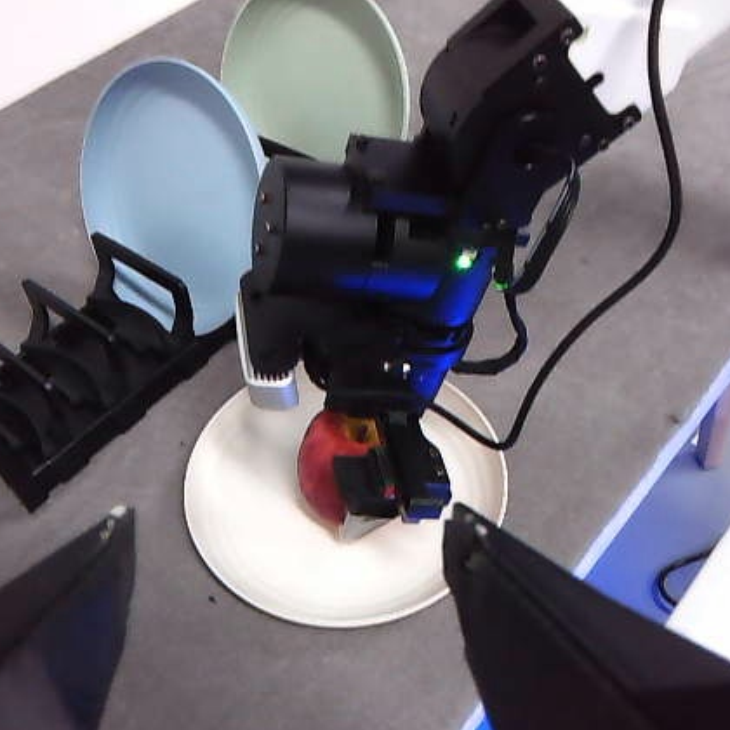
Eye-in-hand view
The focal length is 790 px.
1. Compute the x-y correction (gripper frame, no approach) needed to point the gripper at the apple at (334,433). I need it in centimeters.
Go 2.5 centimeters right and 12.2 centimeters down.
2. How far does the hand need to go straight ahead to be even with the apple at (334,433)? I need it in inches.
Looks like 11.9 inches.
